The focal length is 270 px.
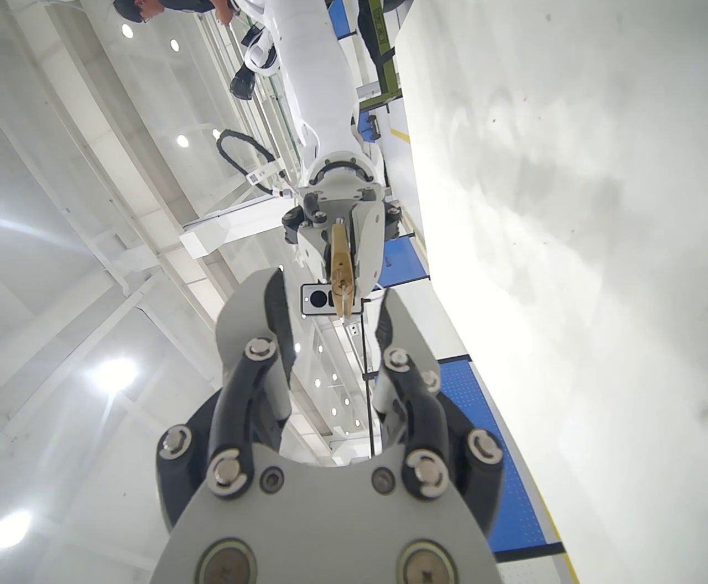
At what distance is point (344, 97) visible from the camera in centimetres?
29.6

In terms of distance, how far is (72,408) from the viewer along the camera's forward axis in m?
2.442

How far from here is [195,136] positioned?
4.150 meters

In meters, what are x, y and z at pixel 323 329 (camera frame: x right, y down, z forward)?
(-0.263, 0.775, 5.951)

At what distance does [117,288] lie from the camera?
3.113 m

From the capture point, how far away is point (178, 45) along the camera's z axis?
3.726 metres

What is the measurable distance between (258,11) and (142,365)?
383.5 cm

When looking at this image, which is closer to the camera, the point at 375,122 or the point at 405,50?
the point at 405,50

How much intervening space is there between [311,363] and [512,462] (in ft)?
13.830

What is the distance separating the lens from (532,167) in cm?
20.5

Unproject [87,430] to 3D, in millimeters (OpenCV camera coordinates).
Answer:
(-2548, 1395, 2534)

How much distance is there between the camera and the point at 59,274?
258.6 centimetres

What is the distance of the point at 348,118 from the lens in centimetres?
29.5

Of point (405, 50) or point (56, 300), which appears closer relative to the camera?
point (405, 50)

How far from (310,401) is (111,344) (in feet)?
11.936

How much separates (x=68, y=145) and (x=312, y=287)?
13.560 feet

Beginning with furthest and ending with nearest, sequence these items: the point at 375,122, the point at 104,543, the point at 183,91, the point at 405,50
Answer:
the point at 375,122, the point at 183,91, the point at 104,543, the point at 405,50

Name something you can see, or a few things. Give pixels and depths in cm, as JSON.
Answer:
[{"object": "key", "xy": [344, 301], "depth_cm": 14.6}]
